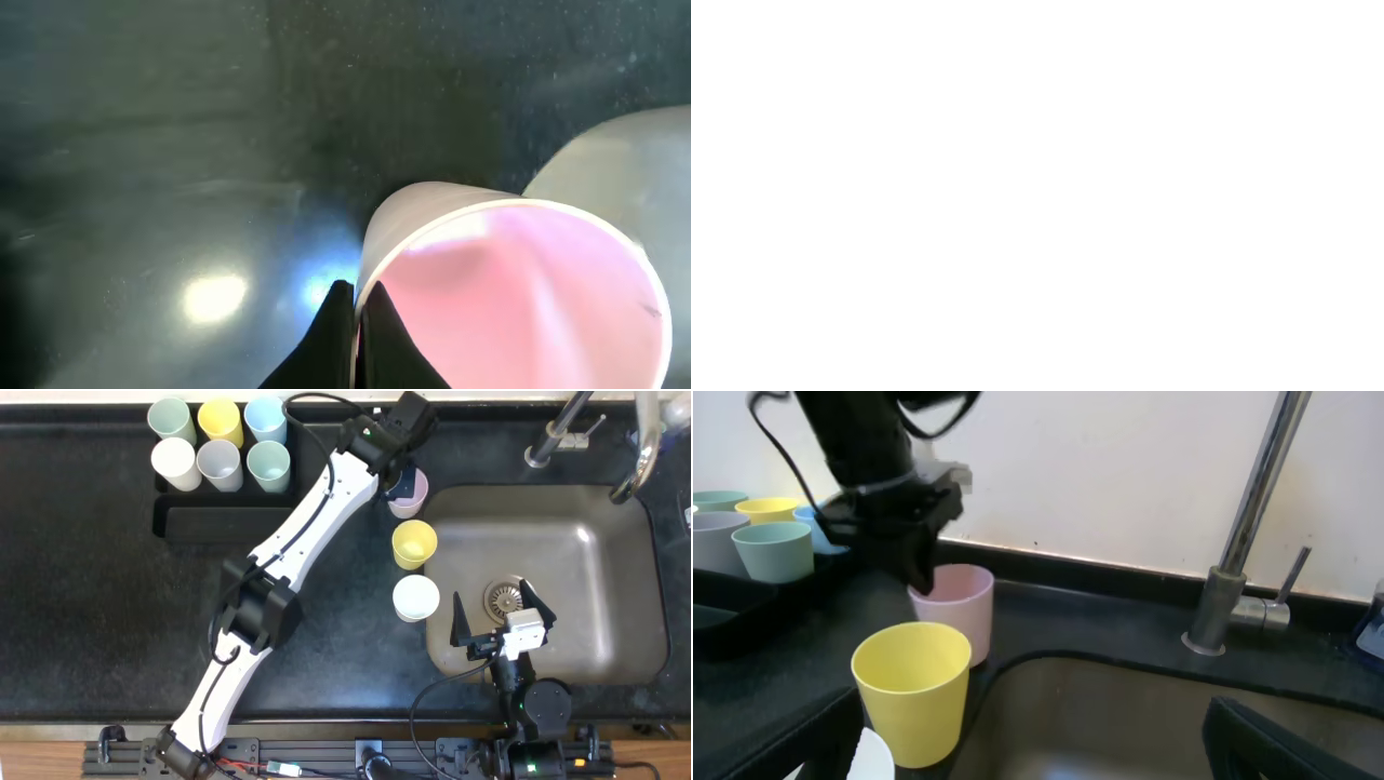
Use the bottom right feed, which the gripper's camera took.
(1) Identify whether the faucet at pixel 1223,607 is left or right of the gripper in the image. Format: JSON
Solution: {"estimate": "right"}
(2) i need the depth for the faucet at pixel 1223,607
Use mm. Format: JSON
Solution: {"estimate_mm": 376}
